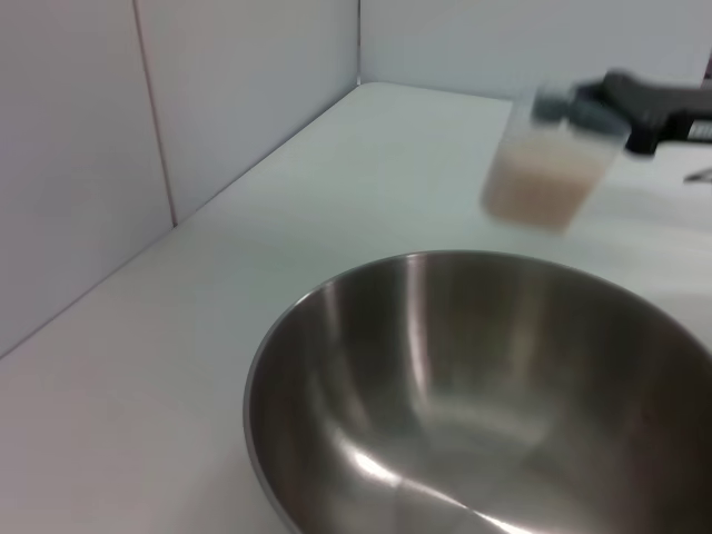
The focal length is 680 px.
Q: What's the range from the camera to the surface at (159, 19)? Round it. Use a full sentence.
A: The surface at (159, 19) is at a depth of 51 centimeters.
Q: What's the range from the camera to the surface at (425, 29)? Round it. Use a full sentence.
A: The surface at (425, 29) is at a depth of 81 centimeters.
Q: What's the range from the camera to the surface at (692, 80)? Round it. Use a full sentence.
A: The surface at (692, 80) is at a depth of 72 centimeters.
Q: What's the range from the camera to the surface at (458, 91)? Round it. Use a full sentence.
A: The surface at (458, 91) is at a depth of 84 centimeters.
Q: What's the range from the camera to the surface at (465, 313)? Round it. Use a full sentence.
A: The surface at (465, 313) is at a depth of 40 centimeters.
